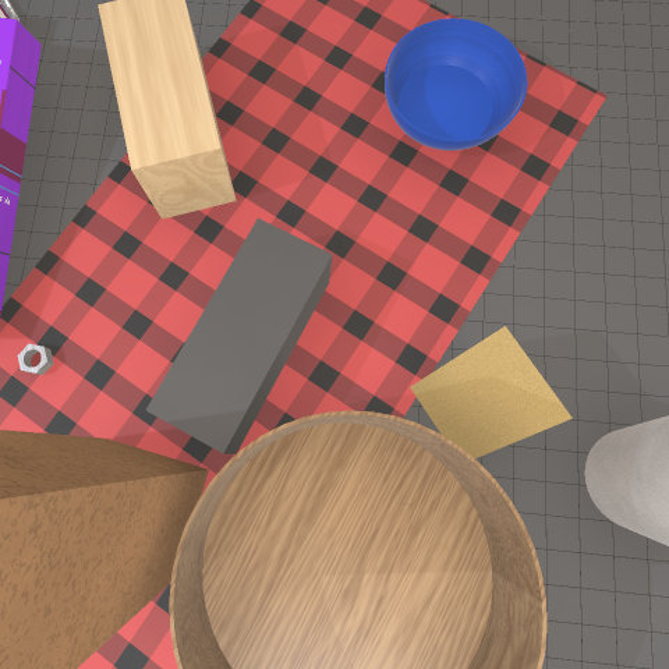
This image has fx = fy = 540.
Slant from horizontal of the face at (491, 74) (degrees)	55 deg
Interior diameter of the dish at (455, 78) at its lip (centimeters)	8.1 cm
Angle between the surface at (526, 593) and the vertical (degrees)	0 deg
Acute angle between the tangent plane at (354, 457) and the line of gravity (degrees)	90 deg
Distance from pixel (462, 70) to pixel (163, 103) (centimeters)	19.6 cm
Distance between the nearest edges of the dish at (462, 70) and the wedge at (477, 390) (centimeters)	11.7 cm
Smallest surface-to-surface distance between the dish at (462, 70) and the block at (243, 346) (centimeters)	9.8 cm
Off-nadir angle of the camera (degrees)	13 deg
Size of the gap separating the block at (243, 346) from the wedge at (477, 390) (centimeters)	7.0 cm
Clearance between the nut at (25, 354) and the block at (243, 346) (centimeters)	7.8 cm
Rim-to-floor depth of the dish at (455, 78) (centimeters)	2.6 cm
